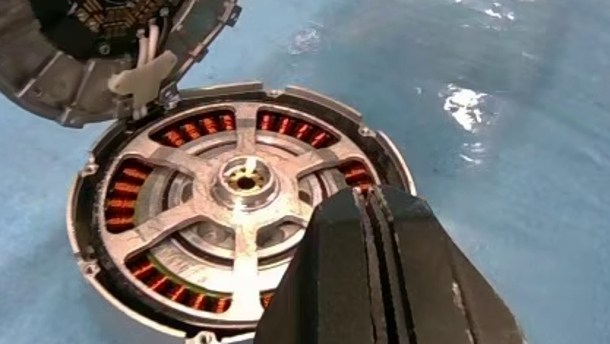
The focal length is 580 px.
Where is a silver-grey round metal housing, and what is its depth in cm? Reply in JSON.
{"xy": [189, 218], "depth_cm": 14.9}
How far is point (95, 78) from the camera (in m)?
0.159
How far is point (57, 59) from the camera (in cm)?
14.7
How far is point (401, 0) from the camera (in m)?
0.306
